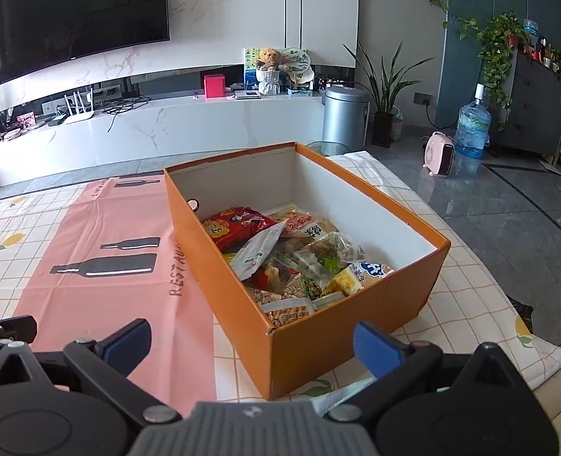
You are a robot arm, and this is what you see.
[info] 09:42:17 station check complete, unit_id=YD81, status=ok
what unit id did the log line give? The unit id in the log is YD81.
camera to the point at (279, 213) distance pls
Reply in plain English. Judging by eye, the point at (279, 213) is 0.51m from the camera.
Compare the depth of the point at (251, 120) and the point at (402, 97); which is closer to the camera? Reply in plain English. Between the point at (251, 120) and the point at (402, 97), the one closer to the camera is the point at (251, 120).
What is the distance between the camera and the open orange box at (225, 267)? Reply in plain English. The z-distance from the camera to the open orange box at (225, 267) is 0.25m.
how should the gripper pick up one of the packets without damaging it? Pinch it gently by an edge or loose fold of the wrapper and lift slowly so the contents don't get crushed.
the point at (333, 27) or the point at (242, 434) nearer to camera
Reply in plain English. When the point at (333, 27) and the point at (242, 434) are compared by distance to the camera, the closer is the point at (242, 434).
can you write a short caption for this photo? An open box of packaged snacks sits on a table in front of a robot gripper.
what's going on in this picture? A gripper with blue pads is in front of a table holding an orange-brown box with a white inside, full of assorted packets, with a tv, plants and a water jug in the background.
